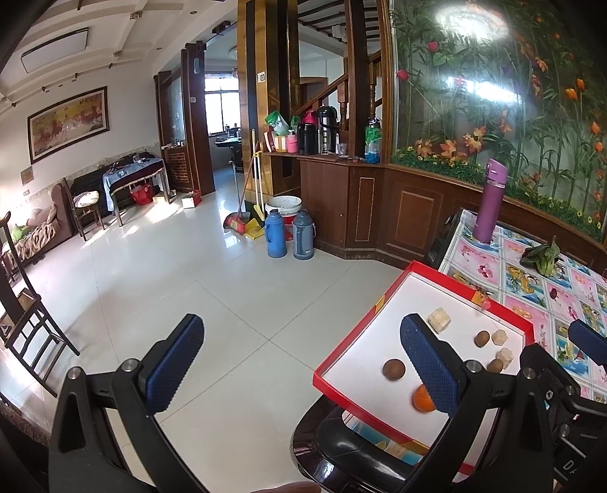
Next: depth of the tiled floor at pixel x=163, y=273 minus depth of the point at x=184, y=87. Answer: -0.84 m
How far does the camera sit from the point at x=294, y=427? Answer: 0.75 m
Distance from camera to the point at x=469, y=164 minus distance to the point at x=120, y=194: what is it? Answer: -1.76 m
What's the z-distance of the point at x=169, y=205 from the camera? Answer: 3.00 m
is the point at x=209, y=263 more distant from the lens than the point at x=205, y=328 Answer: yes
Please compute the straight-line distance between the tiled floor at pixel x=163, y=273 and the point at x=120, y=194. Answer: 2.41 m
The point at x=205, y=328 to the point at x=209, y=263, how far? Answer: 0.67 m
